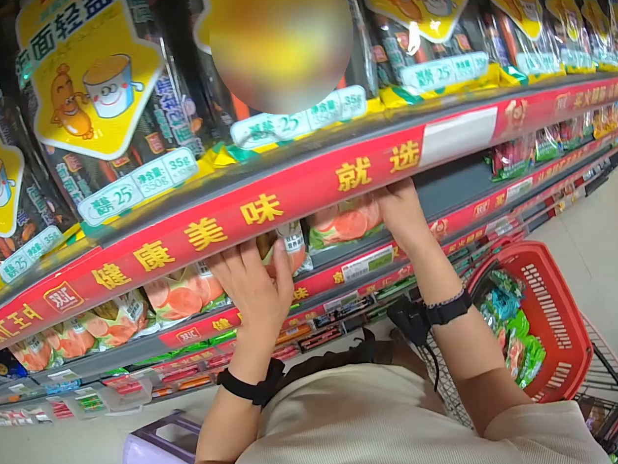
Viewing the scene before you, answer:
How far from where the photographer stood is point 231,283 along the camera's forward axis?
1.116ft

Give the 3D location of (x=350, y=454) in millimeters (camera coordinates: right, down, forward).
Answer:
(30, 174, 190)

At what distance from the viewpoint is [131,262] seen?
0.184 metres

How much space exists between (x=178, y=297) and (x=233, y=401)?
153 millimetres

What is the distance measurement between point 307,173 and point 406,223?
0.659 feet

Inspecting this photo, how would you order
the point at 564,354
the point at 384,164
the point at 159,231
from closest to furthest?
the point at 159,231 → the point at 384,164 → the point at 564,354

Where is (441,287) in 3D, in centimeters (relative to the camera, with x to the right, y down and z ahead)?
(16.3, 7.0, 34.6)

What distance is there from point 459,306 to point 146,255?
0.336m

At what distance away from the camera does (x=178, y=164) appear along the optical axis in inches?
6.17

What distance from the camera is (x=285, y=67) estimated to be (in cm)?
14.7

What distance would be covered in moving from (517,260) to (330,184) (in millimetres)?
743

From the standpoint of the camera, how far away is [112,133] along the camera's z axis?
0.133m

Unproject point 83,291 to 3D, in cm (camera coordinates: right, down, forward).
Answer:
(-17.4, 4.5, 18.3)

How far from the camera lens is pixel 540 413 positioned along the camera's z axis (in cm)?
18.3

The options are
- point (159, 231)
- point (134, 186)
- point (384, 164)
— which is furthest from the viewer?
point (384, 164)

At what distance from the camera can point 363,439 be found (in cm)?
19.9

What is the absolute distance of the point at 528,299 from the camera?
69.0 centimetres

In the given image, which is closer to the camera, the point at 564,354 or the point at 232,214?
the point at 232,214

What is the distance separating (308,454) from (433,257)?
260mm

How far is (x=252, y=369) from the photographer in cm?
34.4

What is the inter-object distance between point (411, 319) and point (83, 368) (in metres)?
0.544

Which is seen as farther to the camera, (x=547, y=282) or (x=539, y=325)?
(x=539, y=325)

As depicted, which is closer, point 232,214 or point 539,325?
point 232,214
